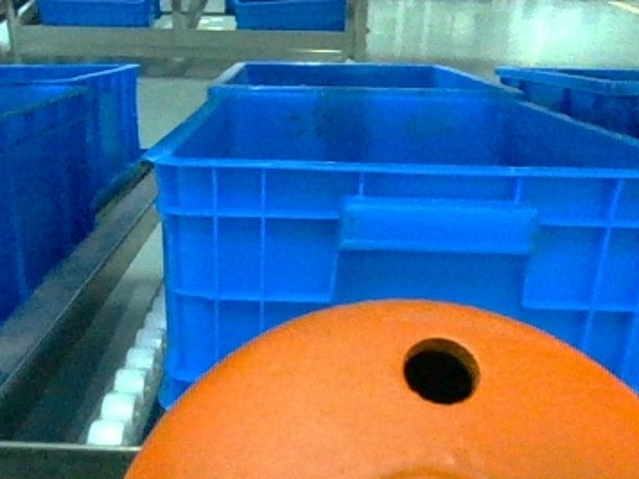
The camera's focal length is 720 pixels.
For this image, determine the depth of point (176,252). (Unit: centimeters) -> 41.2 centimeters
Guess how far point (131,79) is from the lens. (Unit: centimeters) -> 119.0 centimeters
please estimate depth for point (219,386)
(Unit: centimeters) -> 8.0 centimeters
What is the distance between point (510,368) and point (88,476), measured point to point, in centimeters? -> 35.2 centimeters
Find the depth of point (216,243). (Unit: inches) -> 15.8 inches
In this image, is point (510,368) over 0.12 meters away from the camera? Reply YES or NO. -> NO
